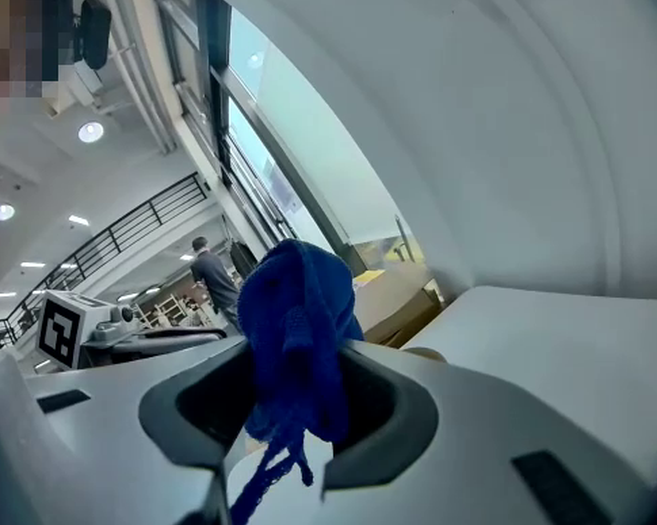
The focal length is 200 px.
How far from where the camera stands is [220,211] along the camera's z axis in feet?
13.563

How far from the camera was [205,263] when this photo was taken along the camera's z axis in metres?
1.926

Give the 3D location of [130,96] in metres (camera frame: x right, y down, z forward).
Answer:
(-3.682, -3.158, 1.995)

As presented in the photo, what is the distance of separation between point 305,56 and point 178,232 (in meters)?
4.769

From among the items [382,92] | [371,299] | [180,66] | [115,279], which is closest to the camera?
[382,92]

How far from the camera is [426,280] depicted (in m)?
0.446

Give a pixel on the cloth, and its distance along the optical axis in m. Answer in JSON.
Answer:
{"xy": [295, 317], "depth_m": 0.080}

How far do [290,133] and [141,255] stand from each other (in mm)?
4579

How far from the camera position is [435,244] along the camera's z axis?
0.430 meters

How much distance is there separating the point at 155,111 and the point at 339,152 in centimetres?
434.1

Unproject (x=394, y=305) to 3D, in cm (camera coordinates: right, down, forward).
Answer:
(14.7, 9.4, 45.1)

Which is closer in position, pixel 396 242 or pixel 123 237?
pixel 396 242

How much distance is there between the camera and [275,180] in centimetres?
163.9

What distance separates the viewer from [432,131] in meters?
0.299

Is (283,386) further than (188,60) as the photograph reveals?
No

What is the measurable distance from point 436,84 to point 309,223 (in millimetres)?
1477

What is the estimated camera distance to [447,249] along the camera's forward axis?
415 millimetres

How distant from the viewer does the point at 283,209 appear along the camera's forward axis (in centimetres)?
188.7
